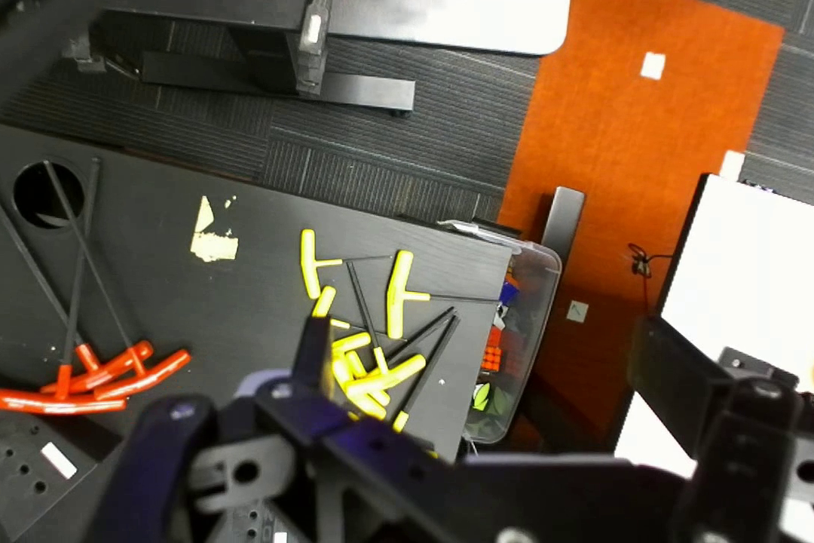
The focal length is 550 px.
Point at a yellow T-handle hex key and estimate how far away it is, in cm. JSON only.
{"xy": [396, 296], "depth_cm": 65.2}
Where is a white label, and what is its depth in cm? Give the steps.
Location: (58, 458)
Edge pixels: (45, 446), (72, 475)
Apparent size = √((72 − 45)² + (475 − 446)²) = 40 px
Physical size ≈ 4.4 cm
Depth = focal length × physical size ÷ apparent size = 550 × 4.4 ÷ 40 = 60.5 cm
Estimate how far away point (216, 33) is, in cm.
130.1
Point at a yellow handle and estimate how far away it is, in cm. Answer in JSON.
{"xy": [309, 265], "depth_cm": 63.8}
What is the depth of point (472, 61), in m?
1.393
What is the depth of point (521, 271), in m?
1.320
